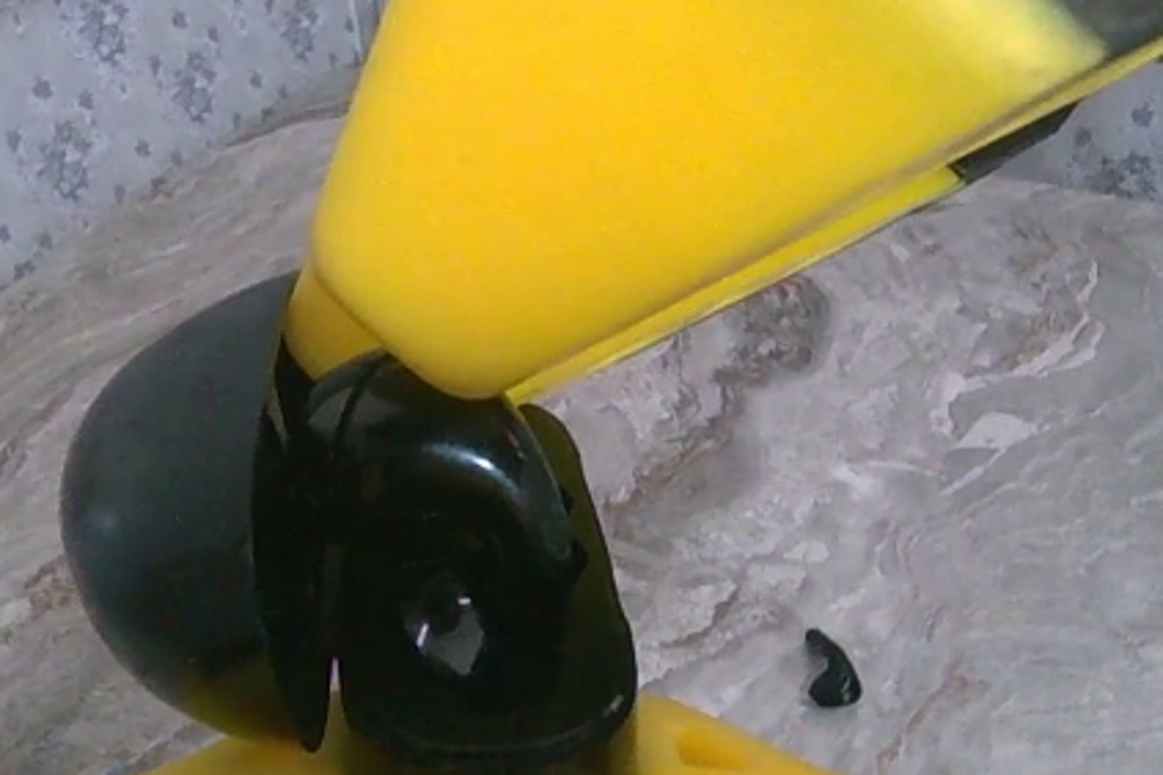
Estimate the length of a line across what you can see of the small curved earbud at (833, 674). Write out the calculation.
Actual span ≈ 2.2 cm
Endpoints: (830, 642), (837, 707)
Span in the image = √((837 − 830)² + (707 − 642)²) = 65 px
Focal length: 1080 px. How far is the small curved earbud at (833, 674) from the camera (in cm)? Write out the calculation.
Distance from the camera = focal length × actual span / span in the image = 1080 × 2.2 / 65 = 36.6 cm
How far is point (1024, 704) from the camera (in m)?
0.347
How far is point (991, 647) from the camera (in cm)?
36.5
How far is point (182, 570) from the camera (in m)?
0.066
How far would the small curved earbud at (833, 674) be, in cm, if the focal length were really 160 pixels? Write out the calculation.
Distance from the camera = focal length × actual span / span in the image = 160 × 2.2 / 65 = 5.4 cm
